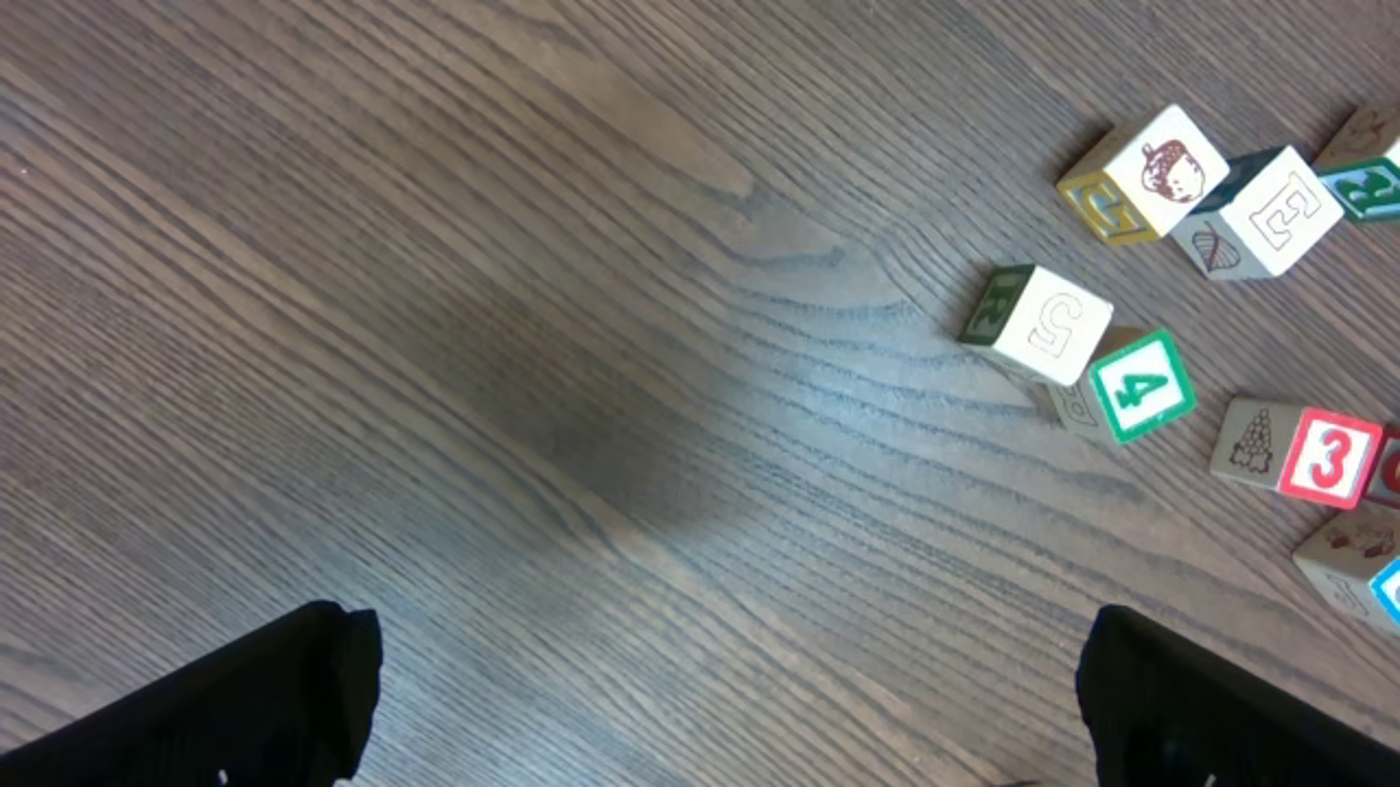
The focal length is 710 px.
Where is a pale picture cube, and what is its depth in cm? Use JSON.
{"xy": [1037, 324], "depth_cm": 22.5}
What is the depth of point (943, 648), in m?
0.268
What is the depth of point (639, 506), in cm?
25.5
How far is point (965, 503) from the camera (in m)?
0.262
